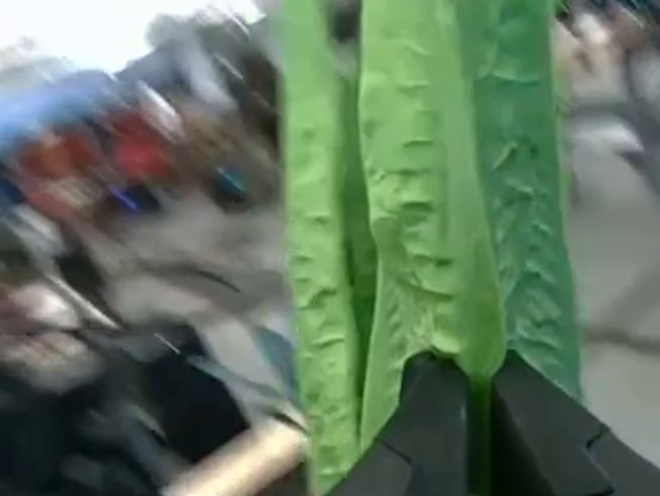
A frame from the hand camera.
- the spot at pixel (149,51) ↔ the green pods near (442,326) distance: 15.3 ft
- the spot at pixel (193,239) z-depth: 15.4 ft
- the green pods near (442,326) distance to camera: 0.3 ft
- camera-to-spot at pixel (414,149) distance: 0.3 ft
